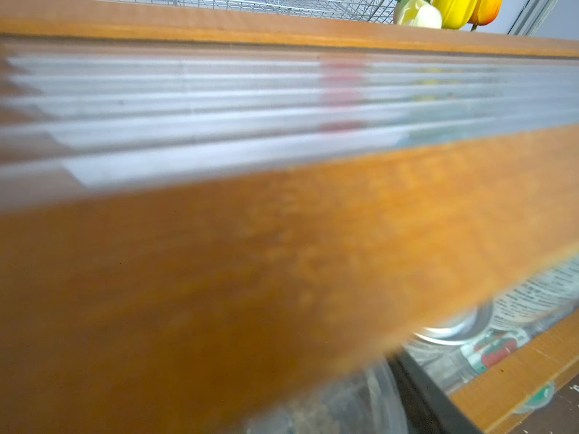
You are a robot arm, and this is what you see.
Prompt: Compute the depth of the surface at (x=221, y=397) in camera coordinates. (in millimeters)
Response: 54 millimeters

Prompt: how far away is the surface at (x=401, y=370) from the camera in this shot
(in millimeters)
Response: 69 millimeters

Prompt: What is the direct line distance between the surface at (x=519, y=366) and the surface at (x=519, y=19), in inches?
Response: 30.5 inches

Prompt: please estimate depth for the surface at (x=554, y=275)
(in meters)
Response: 0.128 meters

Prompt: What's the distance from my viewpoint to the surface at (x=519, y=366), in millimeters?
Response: 154 millimeters

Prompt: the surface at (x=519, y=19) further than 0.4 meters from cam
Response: yes

